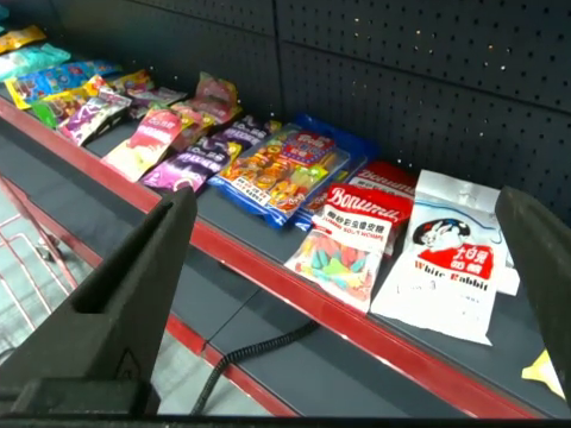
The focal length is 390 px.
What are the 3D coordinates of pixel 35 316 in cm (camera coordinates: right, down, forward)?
(-68.2, 28.3, 111.8)

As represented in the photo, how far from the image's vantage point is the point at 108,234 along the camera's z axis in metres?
1.111

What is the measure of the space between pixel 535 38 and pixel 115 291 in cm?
52.5

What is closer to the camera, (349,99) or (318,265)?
(318,265)

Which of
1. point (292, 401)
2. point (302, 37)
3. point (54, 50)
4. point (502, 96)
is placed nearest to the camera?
point (502, 96)

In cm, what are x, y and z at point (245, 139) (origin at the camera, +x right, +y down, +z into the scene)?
(-7.1, -13.5, 72.1)

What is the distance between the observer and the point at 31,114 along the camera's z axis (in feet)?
2.847

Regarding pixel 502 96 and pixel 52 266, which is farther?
pixel 52 266

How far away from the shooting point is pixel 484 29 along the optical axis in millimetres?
461

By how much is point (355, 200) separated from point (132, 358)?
48.0cm

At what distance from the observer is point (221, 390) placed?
0.902 m

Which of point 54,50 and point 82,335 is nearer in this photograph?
point 82,335

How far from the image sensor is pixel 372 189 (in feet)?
1.850

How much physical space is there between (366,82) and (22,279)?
3.771 feet

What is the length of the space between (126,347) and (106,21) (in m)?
1.120

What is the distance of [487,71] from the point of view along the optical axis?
0.485 meters

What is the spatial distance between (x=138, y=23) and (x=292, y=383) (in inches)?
34.16

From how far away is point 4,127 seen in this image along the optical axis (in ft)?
5.110

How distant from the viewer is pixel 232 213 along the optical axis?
2.004 ft

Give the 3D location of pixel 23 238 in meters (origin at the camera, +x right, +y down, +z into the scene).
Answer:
(-0.822, 0.078, 1.290)

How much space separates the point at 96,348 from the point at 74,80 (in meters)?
1.055

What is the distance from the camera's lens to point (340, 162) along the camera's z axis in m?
0.635

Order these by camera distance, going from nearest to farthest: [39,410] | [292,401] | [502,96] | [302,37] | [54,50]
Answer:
[39,410] < [502,96] < [302,37] < [292,401] < [54,50]
